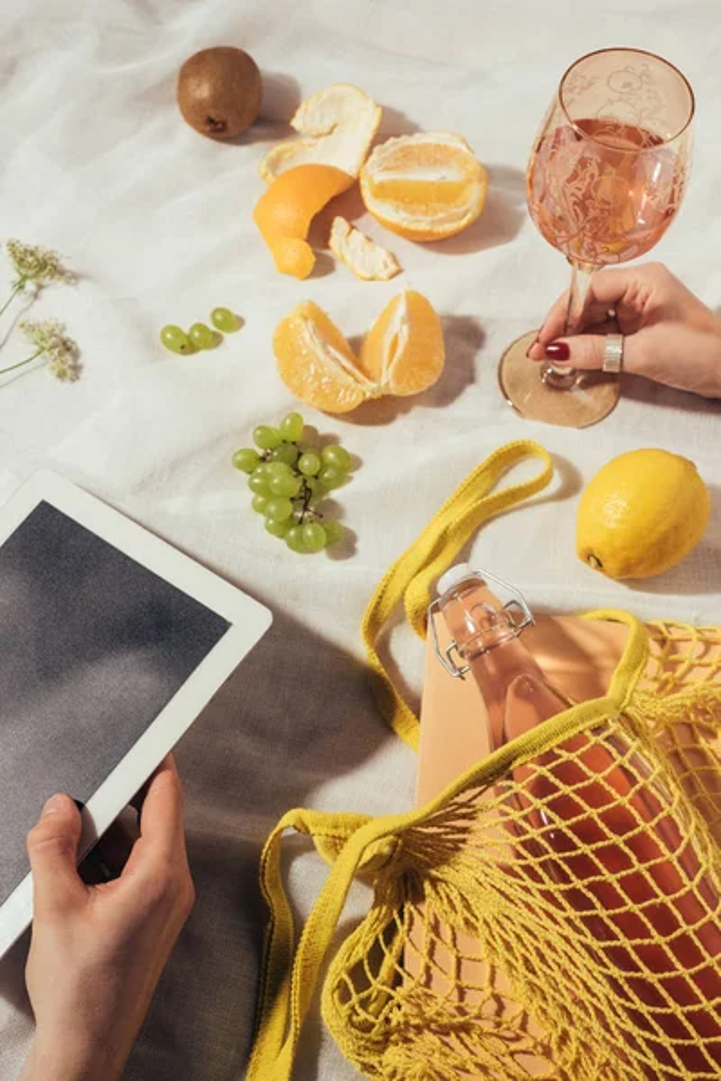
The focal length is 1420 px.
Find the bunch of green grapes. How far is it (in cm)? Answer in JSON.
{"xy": [294, 483], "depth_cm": 78.9}
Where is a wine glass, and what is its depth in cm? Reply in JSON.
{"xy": [601, 204], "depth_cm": 70.7}
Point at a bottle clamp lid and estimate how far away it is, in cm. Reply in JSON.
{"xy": [492, 618], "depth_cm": 67.6}
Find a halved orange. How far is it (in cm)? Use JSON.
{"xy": [379, 363], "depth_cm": 81.8}
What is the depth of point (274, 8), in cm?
94.9
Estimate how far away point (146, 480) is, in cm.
82.4
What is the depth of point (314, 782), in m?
0.761
